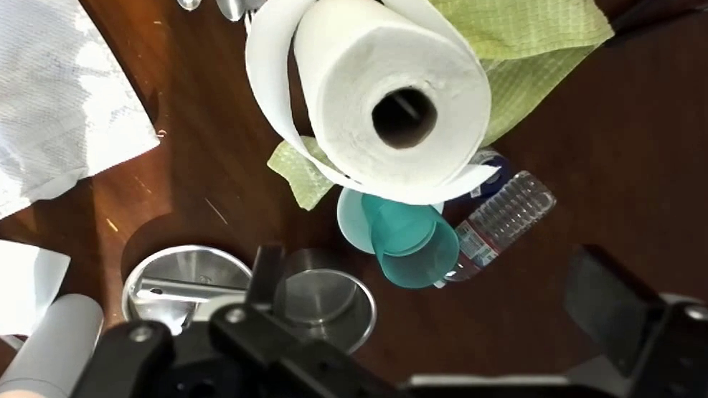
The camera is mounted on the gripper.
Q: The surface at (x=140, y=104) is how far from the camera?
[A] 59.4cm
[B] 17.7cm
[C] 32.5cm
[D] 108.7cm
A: [A] 59.4cm
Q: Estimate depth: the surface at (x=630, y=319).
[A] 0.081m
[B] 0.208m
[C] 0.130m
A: [C] 0.130m
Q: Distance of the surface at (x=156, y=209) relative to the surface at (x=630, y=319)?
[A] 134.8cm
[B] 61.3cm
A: [B] 61.3cm
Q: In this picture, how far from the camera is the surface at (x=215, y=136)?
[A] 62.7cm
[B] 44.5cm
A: [A] 62.7cm
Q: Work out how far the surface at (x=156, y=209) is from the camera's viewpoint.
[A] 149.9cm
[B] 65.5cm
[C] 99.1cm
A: [B] 65.5cm
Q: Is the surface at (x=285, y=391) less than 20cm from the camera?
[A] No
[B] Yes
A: [B] Yes
